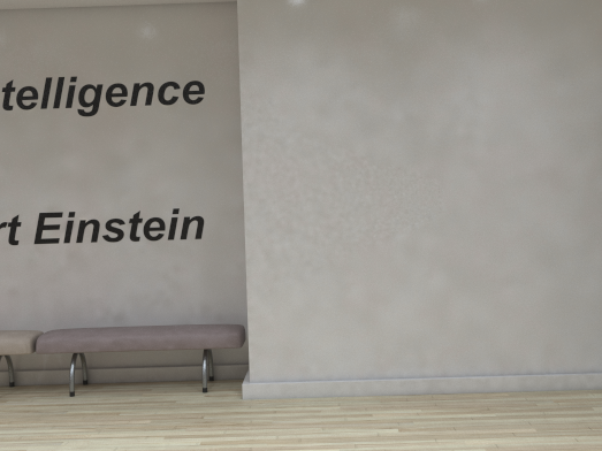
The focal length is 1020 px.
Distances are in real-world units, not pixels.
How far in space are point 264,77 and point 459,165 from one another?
5.95 feet

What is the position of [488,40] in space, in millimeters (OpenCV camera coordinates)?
(1584, -1560, 8535)

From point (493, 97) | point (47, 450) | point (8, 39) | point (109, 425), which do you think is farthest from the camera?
point (8, 39)

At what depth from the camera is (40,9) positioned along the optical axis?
9474mm

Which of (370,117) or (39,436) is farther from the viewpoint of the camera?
(370,117)

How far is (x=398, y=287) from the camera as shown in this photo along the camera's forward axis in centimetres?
868

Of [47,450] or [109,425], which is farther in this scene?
[109,425]

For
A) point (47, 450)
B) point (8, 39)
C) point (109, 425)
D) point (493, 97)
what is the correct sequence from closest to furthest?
point (47, 450)
point (109, 425)
point (493, 97)
point (8, 39)

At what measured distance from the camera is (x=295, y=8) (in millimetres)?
8563

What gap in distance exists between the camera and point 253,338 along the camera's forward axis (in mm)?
8735

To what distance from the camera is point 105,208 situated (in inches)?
377

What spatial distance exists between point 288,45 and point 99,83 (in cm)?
200

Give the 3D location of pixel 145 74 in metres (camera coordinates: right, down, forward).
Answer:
(-1.45, -1.41, 9.48)

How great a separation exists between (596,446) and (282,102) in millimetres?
3730

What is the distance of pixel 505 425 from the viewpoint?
24.8 ft

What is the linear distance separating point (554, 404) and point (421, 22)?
3314 millimetres

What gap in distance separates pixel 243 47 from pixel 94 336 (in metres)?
2.86

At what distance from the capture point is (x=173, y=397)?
29.2 ft

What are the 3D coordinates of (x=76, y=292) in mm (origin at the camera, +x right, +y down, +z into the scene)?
(-2099, 627, 9621)

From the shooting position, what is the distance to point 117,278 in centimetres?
960

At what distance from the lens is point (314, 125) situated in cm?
861

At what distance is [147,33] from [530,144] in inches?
144

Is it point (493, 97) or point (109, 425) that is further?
point (493, 97)
